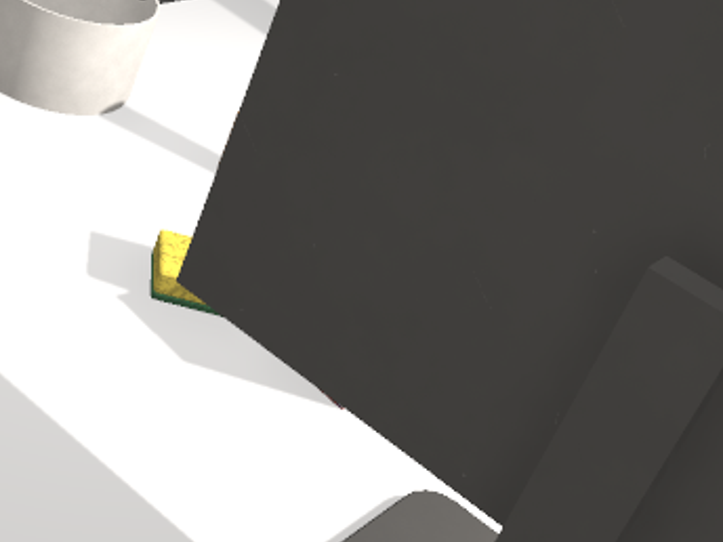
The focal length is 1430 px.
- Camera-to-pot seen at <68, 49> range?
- Roughly 1246 millimetres from the viewpoint.
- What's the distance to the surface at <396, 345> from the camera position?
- About 892 millimetres.
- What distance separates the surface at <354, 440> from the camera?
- I'd estimate 1036 millimetres.
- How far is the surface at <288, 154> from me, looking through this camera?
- Its depth is about 898 millimetres.
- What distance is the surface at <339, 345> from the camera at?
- About 914 millimetres from the camera.
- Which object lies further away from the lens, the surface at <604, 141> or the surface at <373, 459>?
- The surface at <373, 459>, by depth.
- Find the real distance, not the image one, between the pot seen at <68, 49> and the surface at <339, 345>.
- Straight line: 479 millimetres.
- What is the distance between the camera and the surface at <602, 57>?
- That's 777 millimetres.
